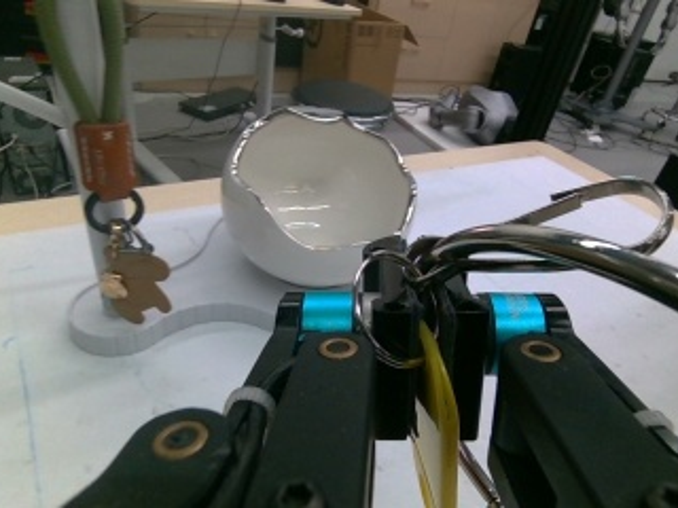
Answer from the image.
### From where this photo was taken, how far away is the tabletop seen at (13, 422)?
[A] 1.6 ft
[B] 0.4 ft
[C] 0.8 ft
C

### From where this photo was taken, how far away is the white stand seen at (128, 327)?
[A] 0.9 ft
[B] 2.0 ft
A

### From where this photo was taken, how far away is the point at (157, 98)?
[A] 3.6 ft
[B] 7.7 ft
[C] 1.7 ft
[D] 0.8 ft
B

